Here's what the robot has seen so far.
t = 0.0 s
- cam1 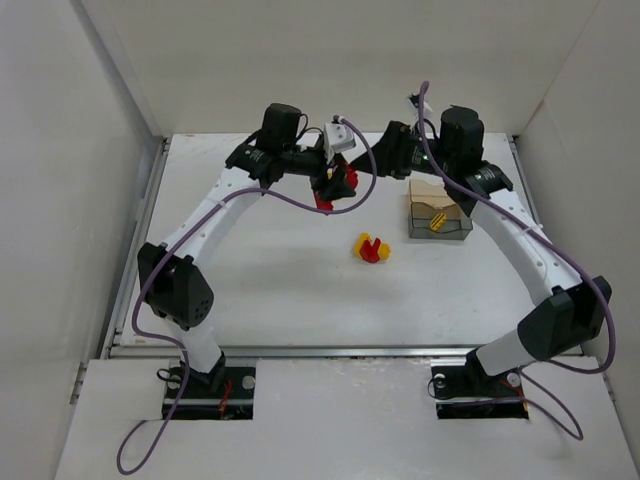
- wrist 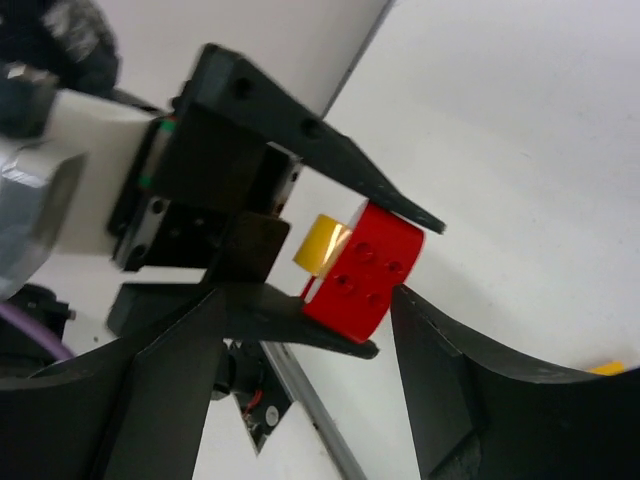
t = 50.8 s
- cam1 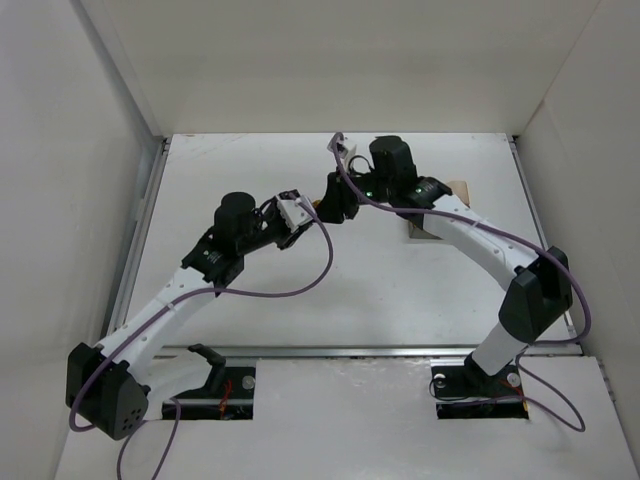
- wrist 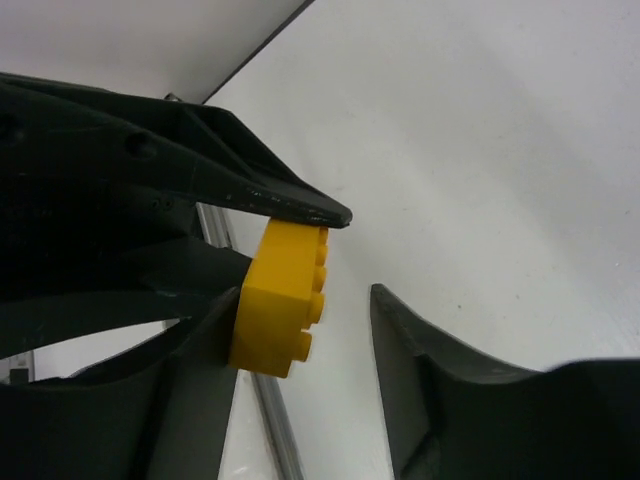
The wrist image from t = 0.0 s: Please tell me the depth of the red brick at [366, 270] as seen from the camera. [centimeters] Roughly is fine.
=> 17cm.
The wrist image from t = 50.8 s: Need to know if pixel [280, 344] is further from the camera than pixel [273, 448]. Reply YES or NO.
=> NO.
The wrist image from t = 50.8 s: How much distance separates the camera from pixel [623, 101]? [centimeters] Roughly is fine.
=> 32cm.
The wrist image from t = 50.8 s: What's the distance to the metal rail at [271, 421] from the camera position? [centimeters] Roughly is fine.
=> 43cm.
